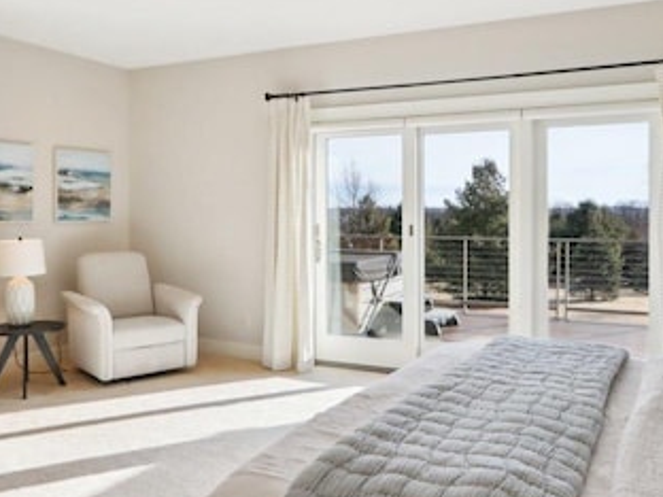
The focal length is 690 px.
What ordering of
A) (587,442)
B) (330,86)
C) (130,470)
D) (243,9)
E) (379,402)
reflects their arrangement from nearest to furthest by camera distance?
(587,442) < (379,402) < (130,470) < (243,9) < (330,86)

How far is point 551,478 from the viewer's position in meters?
1.59

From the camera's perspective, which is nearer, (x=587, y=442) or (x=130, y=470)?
(x=587, y=442)

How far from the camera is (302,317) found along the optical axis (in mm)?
5577

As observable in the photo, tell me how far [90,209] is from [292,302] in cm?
201

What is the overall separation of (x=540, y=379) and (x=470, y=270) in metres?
2.78

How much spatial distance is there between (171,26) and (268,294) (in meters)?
2.20

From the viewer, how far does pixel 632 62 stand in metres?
4.27

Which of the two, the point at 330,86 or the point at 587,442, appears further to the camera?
the point at 330,86

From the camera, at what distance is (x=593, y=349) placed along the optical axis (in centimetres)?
281

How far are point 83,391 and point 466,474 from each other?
4025mm

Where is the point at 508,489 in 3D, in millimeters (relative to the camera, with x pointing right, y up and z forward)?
(383, -514, 1499)

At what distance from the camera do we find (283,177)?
5.55 metres

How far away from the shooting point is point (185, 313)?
18.3 feet

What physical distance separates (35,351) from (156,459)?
105 inches

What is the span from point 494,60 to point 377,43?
0.95m

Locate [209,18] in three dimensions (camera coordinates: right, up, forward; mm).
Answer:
(-843, 1604, 4735)

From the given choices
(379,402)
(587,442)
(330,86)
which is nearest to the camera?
(587,442)

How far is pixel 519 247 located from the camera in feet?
15.6

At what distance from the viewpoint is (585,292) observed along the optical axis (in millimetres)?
4679

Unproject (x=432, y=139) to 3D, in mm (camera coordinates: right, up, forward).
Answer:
(774, 840, 5176)

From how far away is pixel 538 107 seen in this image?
462 centimetres
